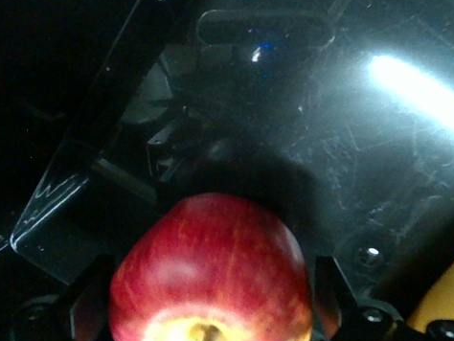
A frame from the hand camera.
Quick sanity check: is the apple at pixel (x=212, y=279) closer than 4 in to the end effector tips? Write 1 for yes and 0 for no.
1
